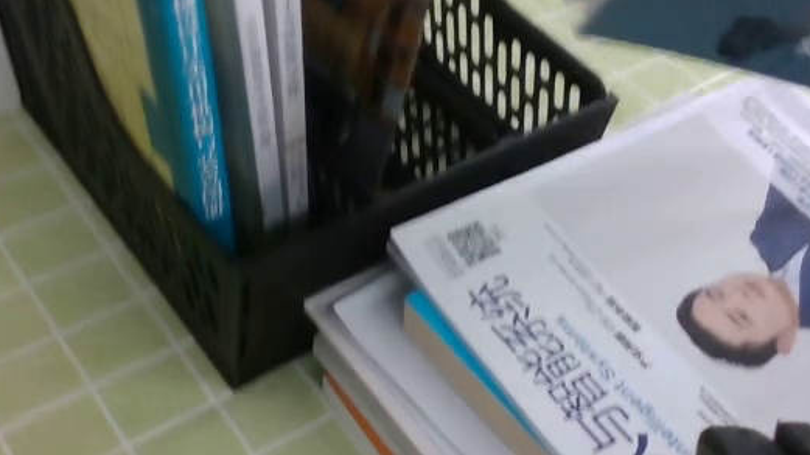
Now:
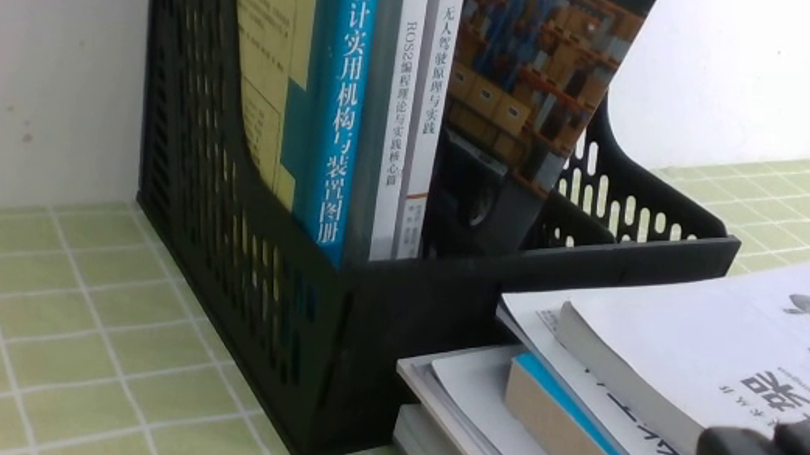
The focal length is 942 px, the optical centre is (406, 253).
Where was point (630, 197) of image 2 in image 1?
[515, 40]
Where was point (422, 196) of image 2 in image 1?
[300, 139]
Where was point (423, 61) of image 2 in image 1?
[272, 43]
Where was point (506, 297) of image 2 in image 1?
[394, 231]
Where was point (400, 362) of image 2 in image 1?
[306, 303]
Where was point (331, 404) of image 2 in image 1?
[251, 349]
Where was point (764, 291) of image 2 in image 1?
[631, 164]
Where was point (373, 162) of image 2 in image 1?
[244, 137]
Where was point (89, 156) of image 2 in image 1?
out of view
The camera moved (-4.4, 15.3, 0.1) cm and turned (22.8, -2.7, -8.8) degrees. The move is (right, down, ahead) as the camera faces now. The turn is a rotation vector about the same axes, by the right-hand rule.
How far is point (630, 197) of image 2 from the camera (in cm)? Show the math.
Same point in image 1: (515, 40)
Lens distortion: small
With the camera's turn undone = (515, 40) rotated by (-22.8, 2.7, 8.8) degrees = (562, 441)
Parallax in y = 441 - 197 = 244 px
Pixels from centre = 441 - 253 = 188 px
Depth = (focal length * move down - pixels from centre * move ahead) / parallax = (942 * 15.3 - 188 * 0.1) / 244 = (14412.6 - 18.8) / 244 = 14393.8 / 244 = 59.0 cm
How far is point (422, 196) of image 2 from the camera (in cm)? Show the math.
Same point in image 1: (300, 139)
Lens distortion: small
With the camera's turn undone = (300, 139) rotated by (-22.8, 2.7, 8.8) degrees = (332, 507)
Parallax in y = 507 - 196 = 311 px
Pixels from centre = 507 - 253 = 254 px
Depth = (focal length * move down - pixels from centre * move ahead) / parallax = (942 * 15.3 - 254 * 0.1) / 311 = (14412.6 - 25.4) / 311 = 14387.2 / 311 = 46.3 cm
